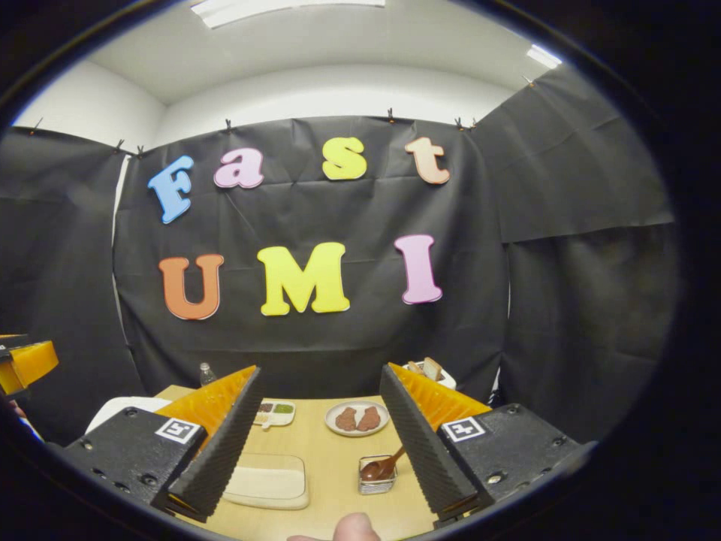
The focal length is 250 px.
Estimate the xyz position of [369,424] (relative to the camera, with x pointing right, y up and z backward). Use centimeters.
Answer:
(5.5, -53.5, -60.9)

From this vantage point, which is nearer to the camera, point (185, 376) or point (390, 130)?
point (185, 376)

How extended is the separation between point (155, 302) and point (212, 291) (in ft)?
1.02

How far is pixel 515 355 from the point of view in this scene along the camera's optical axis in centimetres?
90.4

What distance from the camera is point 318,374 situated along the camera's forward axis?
0.91 m

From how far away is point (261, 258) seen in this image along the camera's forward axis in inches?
36.85

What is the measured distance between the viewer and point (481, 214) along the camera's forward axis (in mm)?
1056

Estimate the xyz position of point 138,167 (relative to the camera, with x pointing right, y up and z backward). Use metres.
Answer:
(-1.126, 0.653, -0.742)

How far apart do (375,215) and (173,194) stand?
941mm

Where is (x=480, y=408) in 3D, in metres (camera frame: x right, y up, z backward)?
(0.058, -0.068, -0.082)

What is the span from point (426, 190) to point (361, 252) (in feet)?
1.55

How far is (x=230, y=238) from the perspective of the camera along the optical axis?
904mm

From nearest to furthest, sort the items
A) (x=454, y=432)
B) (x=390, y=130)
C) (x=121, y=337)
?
(x=454, y=432), (x=121, y=337), (x=390, y=130)

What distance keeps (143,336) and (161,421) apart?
3.970ft

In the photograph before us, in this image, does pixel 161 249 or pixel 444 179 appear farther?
pixel 444 179

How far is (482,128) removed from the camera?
0.99 meters

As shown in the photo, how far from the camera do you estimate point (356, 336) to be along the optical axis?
37.23 inches

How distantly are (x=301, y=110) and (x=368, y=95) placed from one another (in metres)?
0.48

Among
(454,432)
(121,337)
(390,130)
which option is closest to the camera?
(454,432)

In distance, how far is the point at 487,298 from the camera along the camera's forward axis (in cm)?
101.7

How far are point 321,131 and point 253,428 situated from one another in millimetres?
1475

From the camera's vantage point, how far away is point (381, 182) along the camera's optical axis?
1042 mm

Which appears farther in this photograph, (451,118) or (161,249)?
(451,118)
